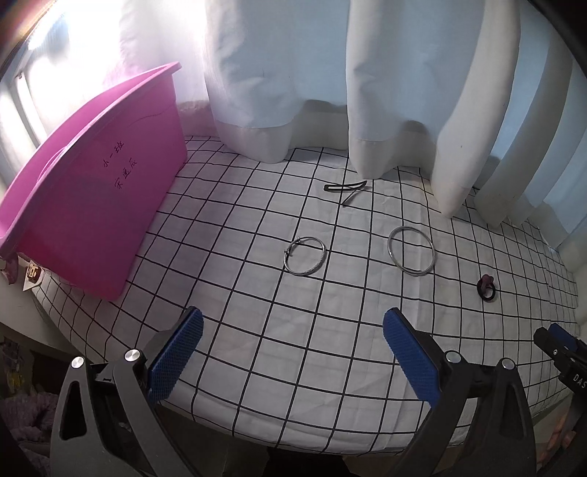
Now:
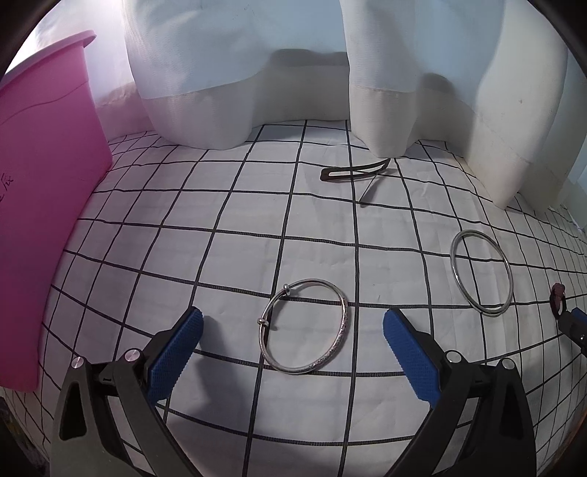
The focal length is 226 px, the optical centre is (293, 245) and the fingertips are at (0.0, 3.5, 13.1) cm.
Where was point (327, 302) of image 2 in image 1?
[316, 248]
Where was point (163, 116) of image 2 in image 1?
[232, 136]
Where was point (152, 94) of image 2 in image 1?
[225, 120]
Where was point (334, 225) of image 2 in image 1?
[326, 215]
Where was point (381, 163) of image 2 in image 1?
[361, 183]
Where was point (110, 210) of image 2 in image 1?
[195, 191]
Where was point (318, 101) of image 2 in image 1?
[330, 137]
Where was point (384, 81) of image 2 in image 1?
[367, 135]
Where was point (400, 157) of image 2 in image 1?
[377, 179]
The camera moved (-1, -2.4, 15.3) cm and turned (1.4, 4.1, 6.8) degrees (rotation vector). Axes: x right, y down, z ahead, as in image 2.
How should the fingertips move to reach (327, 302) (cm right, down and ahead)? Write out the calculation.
Match in image 1: (316, 248)
Lens distortion: small
With the camera's turn undone = (316, 248) rotated by (-1.4, -4.1, -6.8) degrees = (300, 252)
Parallax in y = 252 − 302 = -50 px
Pixels from centre = 252 − 245 = 7 px
Depth = (focal length × move down − pixels from centre × move ahead) / parallax = (226 × (-2.4) − 7 × 15.3) / (-50) = (-542.4 − 107.1) / (-50) = -649.5 / (-50) = 13.0 cm
Right of the camera = (x − centre x) × depth / focal length = (327 − 293) × 13.0 / 226 = 2.0 cm
Down from the camera = (y − centre y) × depth / focal length = (302 − 245) × 13.0 / 226 = 3.3 cm
Offset = (right, down, depth) − fingertips = (2.0, 3.3, 13.0) − (0.0, 3.5, 13.1) = (2.0, -0.2, -0.1) cm
Would closing now pinch that exact spot? yes
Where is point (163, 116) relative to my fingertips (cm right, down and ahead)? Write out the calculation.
Match in image 1: (232, 136)
Lens distortion: too large to triangulate
Estimated depth ≈ 18.4 cm
Right of the camera ≈ -14.1 cm
Down from the camera ≈ -13.9 cm
Offset = (right, down, depth) − fingertips = (-14.1, -13.9, 18.4) − (0.0, 3.5, 13.1) = (-14.1, -17.4, 5.3) cm
Would closing now pinch that exact spot? no
